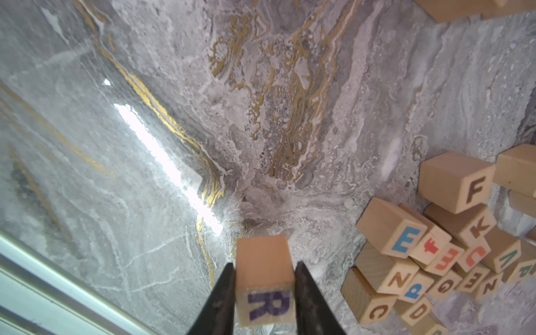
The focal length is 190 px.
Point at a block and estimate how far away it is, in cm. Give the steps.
Location: (455, 176)
Opposite edges: (446, 209), (461, 155)
Apparent size = sqrt((461 - 446)**2 + (209 - 155)**2) = 56 px
Physical size ~ 4.2 cm
Depth = focal length * physical size / apparent size = 190 * 4.2 / 56 = 14.2 cm
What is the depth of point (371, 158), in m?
0.14
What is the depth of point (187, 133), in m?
0.11
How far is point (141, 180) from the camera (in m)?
0.11
